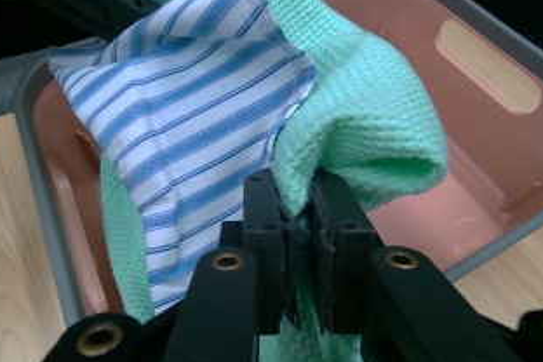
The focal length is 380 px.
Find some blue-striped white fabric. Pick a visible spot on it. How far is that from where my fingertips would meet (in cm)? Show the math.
Where the fingertips would meet: at (288, 195), depth ≈ 11.2 cm
Blue-striped white fabric: at (187, 93), depth ≈ 11.4 cm
Forward = object depth - fingertip depth = 11.4 - 11.2 = 0.2 cm
Right of the fingertips ≈ -3.0 cm
Down from the fingertips ≈ -3.1 cm
Straight-line distance = √(forward² + right² + down²) = √(0.2² + (-3.0)² + (-3.1)²) = 4.3 cm
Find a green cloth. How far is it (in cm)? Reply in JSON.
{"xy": [362, 133], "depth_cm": 9.0}
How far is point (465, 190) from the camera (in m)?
0.262
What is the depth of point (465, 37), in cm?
25.2
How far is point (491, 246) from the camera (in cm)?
14.7
